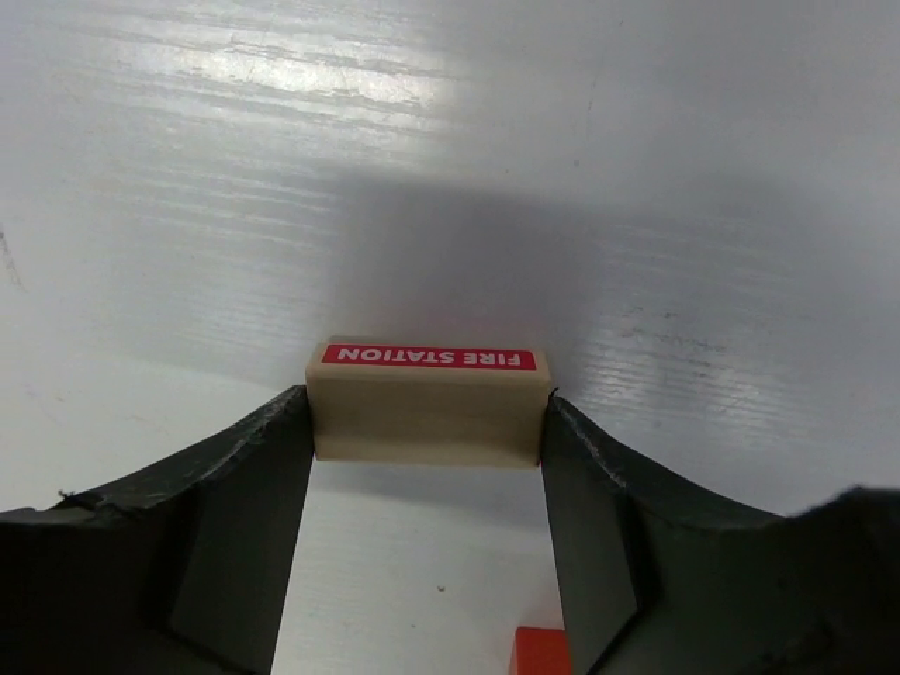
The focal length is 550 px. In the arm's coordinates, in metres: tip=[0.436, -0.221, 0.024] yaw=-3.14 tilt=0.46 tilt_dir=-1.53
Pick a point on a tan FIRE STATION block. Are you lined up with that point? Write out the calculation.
Tan FIRE STATION block: pixel (425, 405)
Going straight down, the gripper lands at: (427, 404)
Error right in the picture ~ 0.000 m
Error up in the picture ~ 0.008 m
Picture right, in the arm's axes = (cos(yaw), sin(yaw)) = (cos(-3.14), sin(-3.14)) = (-1.000, -0.002)
Picture up, in the arm's axes = (-sin(yaw), cos(yaw)) = (0.002, -1.000)
Move = error right * picture right + error up * picture up = 0.000 * (-1.000, -0.002) + 0.008 * (0.002, -1.000) = (0.000, -0.008) m
New position = tip + move = (0.436, -0.221) + (0.000, -0.008) = (0.436, -0.229) m
Distance to move = sqrt(0.000**2 + (-0.008)**2) = 0.008 m
Lined up (within 0.02 m)? 0.008 < 0.02, so yes
